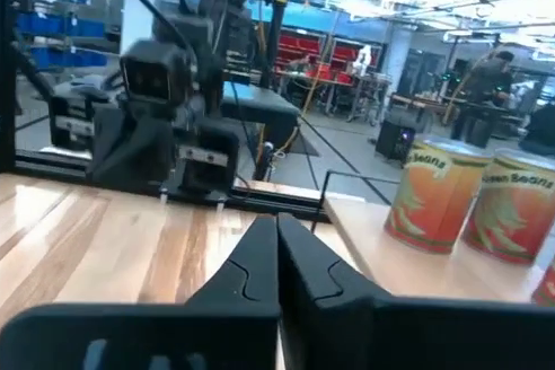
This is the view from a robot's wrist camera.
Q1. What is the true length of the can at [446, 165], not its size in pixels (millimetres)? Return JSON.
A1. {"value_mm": 106}

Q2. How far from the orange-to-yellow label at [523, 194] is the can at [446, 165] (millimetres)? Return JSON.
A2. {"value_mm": 89}

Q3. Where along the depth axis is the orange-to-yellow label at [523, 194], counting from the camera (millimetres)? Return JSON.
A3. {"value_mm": 341}

